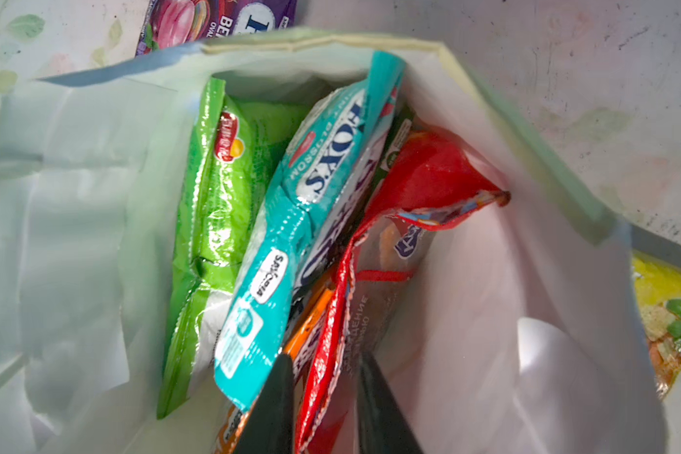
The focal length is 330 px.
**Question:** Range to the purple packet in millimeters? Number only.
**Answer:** 320

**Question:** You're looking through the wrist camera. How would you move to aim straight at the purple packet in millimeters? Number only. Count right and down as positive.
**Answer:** -113, -87

